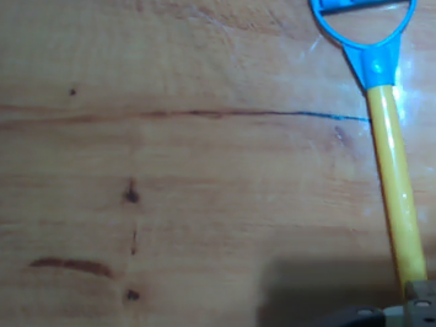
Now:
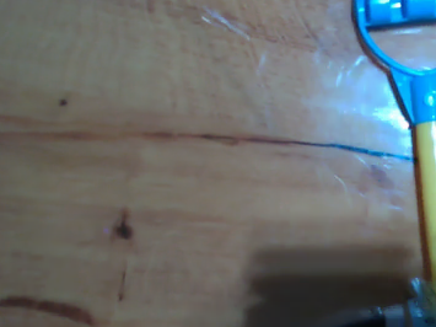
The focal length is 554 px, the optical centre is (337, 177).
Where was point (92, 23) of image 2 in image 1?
[92, 24]
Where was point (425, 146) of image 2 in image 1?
[376, 108]
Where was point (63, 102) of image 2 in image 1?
[72, 92]
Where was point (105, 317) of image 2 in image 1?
[121, 270]
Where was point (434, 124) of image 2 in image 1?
[381, 88]
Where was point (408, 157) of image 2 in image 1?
[364, 119]
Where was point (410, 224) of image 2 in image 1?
[370, 173]
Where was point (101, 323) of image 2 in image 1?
[118, 275]
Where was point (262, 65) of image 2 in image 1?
[236, 50]
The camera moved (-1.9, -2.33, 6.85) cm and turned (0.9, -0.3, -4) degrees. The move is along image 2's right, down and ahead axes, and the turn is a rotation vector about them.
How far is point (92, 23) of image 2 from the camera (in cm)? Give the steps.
In image 1: (92, 24)
Lens distortion: small
Without the rotation = (92, 24) rotated by (-0.9, 0.3, 4) degrees = (107, 17)
Disparity in x = 107 - 92 = 15 px
Pixels from centre = 107 - 337 = -230 px
Depth = (focal length * move right - pixels from centre * move ahead) / disparity = (554 * (-1.9) - (-230) * 6.85) / 15 = (-1052.6 - (-1575.5)) / 15 = 522.9 / 15 = 34.9 cm
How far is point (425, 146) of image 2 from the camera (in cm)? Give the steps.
In image 1: (376, 108)
Lens distortion: small
Without the rotation = (376, 108) rotated by (-0.9, 0.3, 4) degrees = (383, 120)
Disparity in x = 383 - 425 = -42 px
Pixels from centre = 383 - 337 = 46 px
Depth = (focal length * move right - pixels from centre * move ahead) / disparity = (554 * (-1.9) - 46 * 6.85) / (-42) = (-1052.6 - 315.1) / (-42) = -1367.7 / (-42) = 32.6 cm
